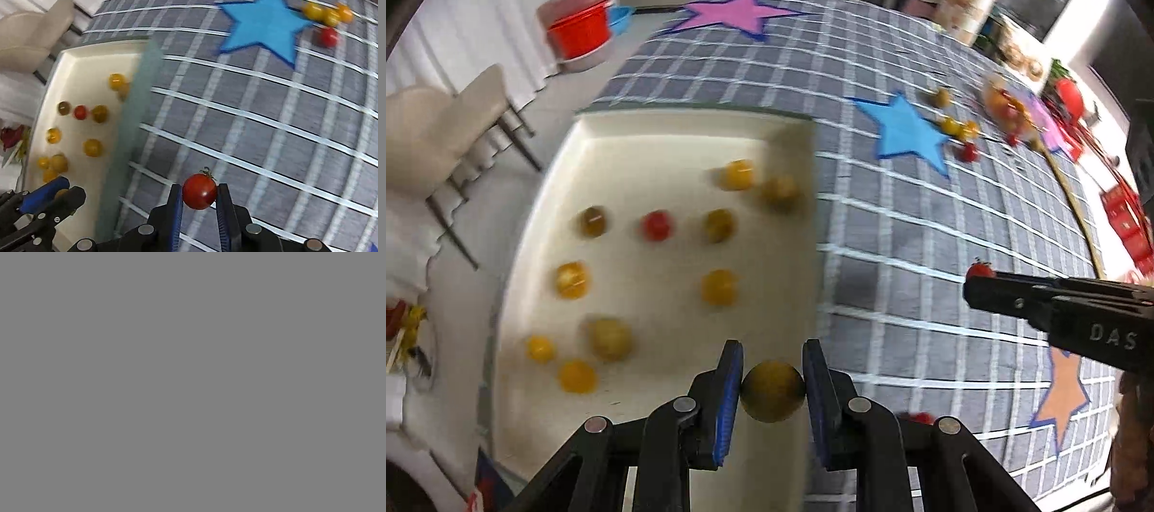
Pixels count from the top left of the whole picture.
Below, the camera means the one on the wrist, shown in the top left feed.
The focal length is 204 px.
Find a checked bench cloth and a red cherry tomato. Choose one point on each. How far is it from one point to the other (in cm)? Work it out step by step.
Checked bench cloth: pixel (319, 119), depth: about 15.8 cm
Red cherry tomato: pixel (200, 190), depth: about 11.4 cm
Difference across the image: about 11.7 cm
Depth difference = 15.8 - 11.4 = 4.4 cm
Straight-line distance = sqrt(difference across the image^2 + depth difference^2) = sqrt(11.7^2 + 4.4^2) = 12.5 cm
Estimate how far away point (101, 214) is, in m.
0.182
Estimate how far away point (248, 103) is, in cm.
18.4
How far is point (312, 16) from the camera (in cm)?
16.7
